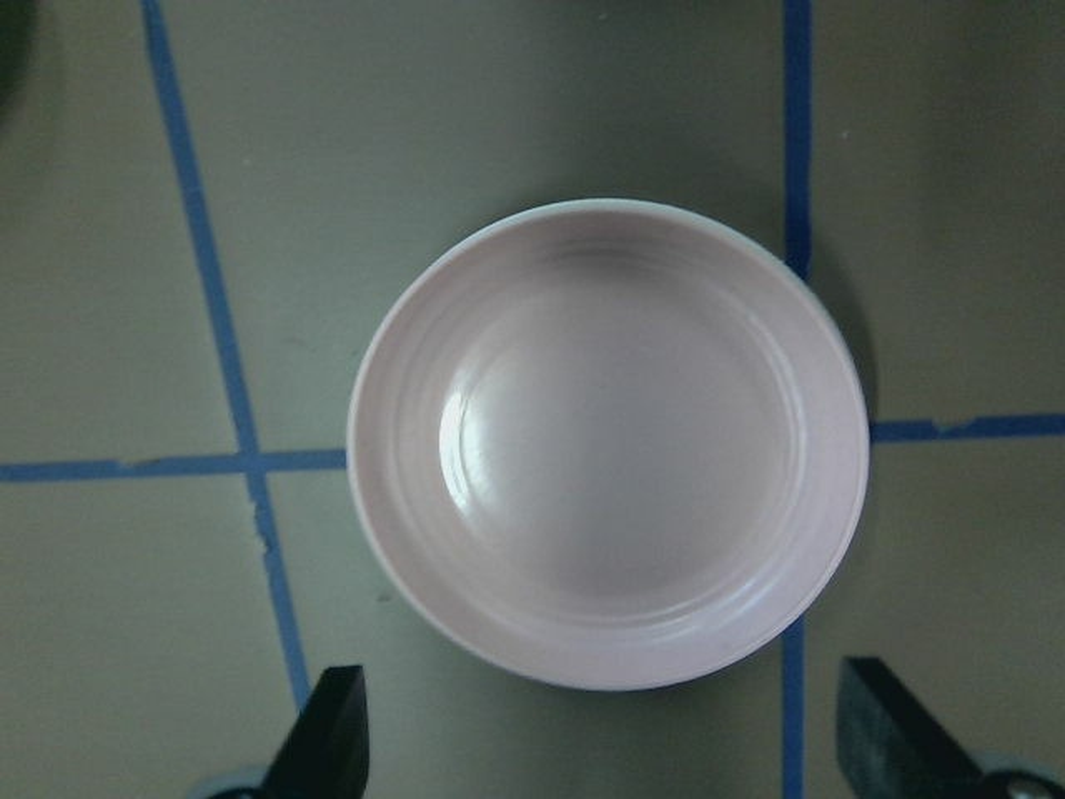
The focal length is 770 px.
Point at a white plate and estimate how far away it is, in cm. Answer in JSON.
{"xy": [608, 433], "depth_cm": 32.9}
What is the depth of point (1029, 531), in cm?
33.1
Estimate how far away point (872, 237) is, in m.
0.30
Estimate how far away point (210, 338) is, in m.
0.34
